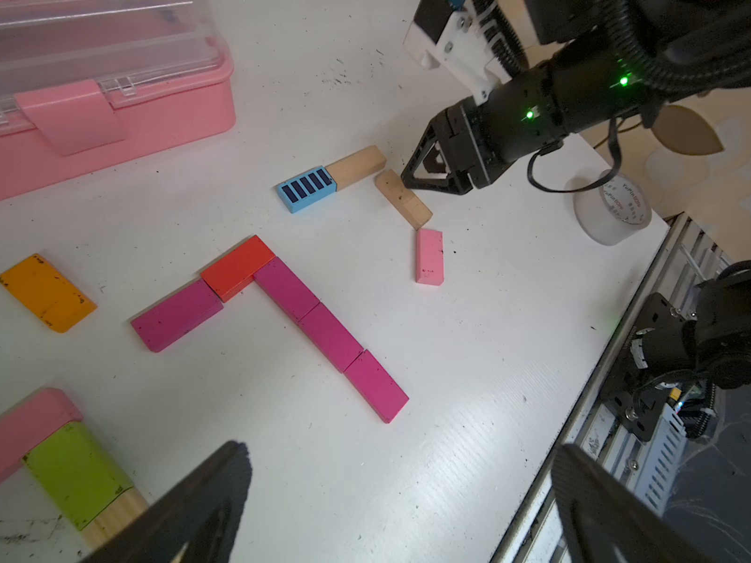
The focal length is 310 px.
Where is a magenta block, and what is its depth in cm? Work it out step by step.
Pixel: (175, 315)
Edge pixels: (166, 298), (188, 331)
Apparent size = √((188 − 166)² + (331 − 298)²) = 40 px
Actual size ≈ 3.3 cm
Distance = focal length × actual size / apparent size = 310 × 3.3 / 40 = 25.6 cm
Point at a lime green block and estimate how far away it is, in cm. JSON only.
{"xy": [75, 473], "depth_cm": 20.9}
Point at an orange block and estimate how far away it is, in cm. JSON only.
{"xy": [47, 292], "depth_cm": 24.0}
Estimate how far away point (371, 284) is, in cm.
33.3
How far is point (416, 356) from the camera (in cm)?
31.9
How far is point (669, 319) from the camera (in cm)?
43.1
